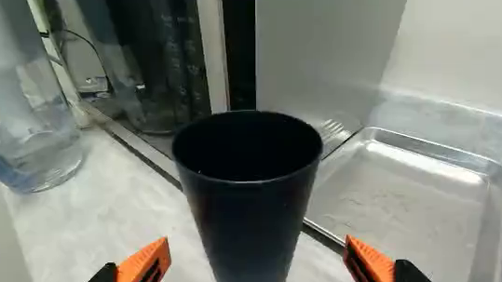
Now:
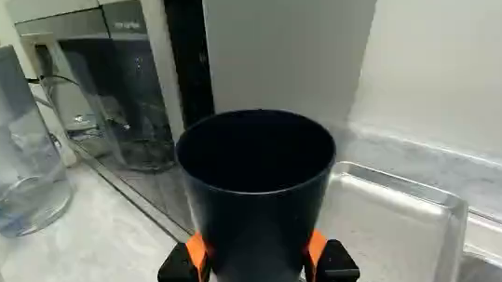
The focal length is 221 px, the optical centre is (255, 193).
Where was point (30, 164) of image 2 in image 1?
[41, 118]
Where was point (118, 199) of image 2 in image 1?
[133, 160]
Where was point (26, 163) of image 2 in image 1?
[37, 116]
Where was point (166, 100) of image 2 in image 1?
[198, 2]
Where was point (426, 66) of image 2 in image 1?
[473, 15]
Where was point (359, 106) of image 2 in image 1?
[392, 65]
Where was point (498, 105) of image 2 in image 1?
out of view
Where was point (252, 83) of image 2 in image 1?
out of view
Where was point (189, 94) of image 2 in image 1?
out of view
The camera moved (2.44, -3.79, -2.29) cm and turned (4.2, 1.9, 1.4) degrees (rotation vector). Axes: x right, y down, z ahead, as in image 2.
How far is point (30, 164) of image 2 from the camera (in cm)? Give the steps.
Same point in image 1: (41, 118)
Lens distortion: too large to triangulate
Estimated depth ≈ 32.6 cm
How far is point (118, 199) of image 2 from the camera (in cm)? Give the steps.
Same point in image 1: (133, 160)
Lens distortion: small
With the camera's turn undone = (133, 160) rotated by (-4.2, -1.9, -1.4) degrees = (124, 179)
Shift in y = 179 - 199 = -20 px
Pixels from centre = 179 - 193 = -14 px
Depth = (focal length · move down - pixels from centre · move ahead) / shift = (221 · (-3.79) - (-14) · (-2.29)) / (-20) = (-837.59 - 32.06) / (-20) = -869.65 / (-20) = 43.5 cm
